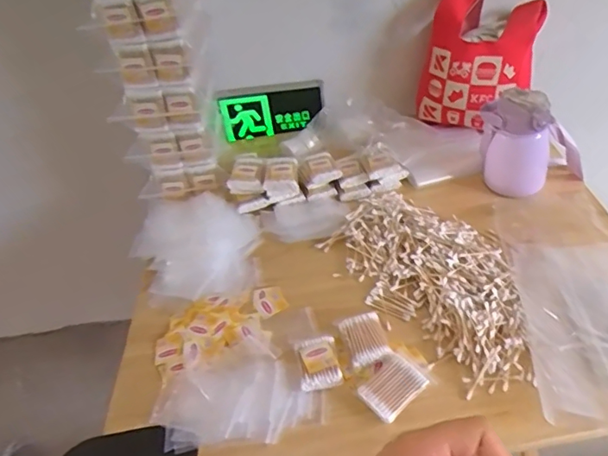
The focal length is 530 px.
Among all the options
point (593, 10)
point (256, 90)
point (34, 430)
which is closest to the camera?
point (256, 90)

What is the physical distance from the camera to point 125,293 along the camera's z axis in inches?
50.34

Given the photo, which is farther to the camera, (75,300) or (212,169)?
(75,300)

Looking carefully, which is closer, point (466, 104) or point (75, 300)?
point (466, 104)

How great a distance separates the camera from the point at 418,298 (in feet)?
2.417

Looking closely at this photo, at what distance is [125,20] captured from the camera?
2.706ft

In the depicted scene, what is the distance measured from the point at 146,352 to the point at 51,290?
21.48 inches

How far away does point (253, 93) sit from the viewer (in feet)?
3.511

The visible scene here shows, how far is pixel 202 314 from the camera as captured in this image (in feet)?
2.557

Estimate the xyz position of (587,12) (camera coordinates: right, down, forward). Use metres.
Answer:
(0.674, -0.513, 1.193)

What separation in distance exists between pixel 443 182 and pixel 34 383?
114.7 centimetres

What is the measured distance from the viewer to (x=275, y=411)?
639 millimetres

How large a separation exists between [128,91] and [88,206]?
0.817 ft

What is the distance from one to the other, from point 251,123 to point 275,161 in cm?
20.9

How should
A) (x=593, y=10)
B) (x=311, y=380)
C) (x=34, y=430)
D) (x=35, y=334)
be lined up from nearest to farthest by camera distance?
1. (x=311, y=380)
2. (x=593, y=10)
3. (x=34, y=430)
4. (x=35, y=334)

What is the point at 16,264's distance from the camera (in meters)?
1.107

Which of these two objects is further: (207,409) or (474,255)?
(474,255)

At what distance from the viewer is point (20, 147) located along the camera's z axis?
84.6 centimetres

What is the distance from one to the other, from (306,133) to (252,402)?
55.1 centimetres

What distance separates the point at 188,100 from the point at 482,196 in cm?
51.0

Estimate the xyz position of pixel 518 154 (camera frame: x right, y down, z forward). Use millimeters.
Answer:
(351, -120, 835)

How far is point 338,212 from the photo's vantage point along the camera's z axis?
88.3 cm

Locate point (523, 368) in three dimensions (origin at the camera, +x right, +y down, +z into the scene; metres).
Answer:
(0.269, 0.172, 0.628)
